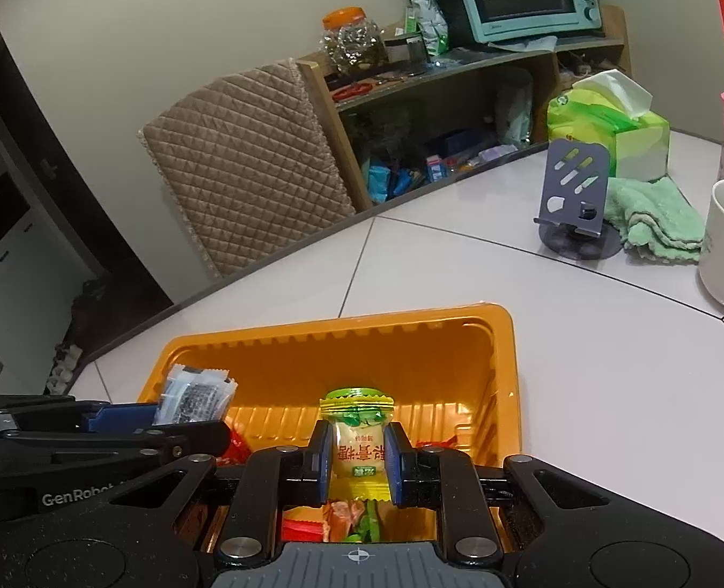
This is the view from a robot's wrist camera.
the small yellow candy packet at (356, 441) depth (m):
0.14
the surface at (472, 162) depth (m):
1.04
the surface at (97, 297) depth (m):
2.45
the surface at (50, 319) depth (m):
2.04
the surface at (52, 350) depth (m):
1.97
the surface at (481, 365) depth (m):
0.23
